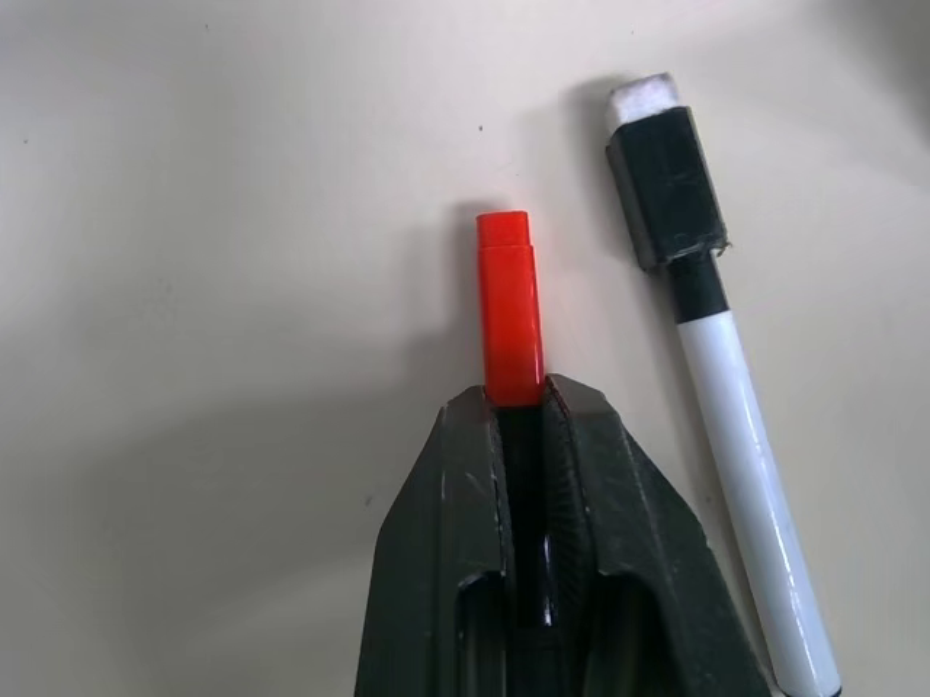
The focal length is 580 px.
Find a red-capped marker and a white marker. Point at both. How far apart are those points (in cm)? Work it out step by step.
Red-capped marker: pixel (509, 307), depth: about 9.8 cm
White marker: pixel (736, 436), depth: about 9.8 cm
Offset across the image: about 4.5 cm
Depth offset = 9.8 - 9.8 = 0.0 cm
Total distance = sqrt(offset across the image^2 + depth offset^2) = sqrt(4.5^2 + 0.0^2) = 4.5 cm
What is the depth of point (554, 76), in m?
0.11
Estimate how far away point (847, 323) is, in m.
0.11
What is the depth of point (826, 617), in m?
0.10
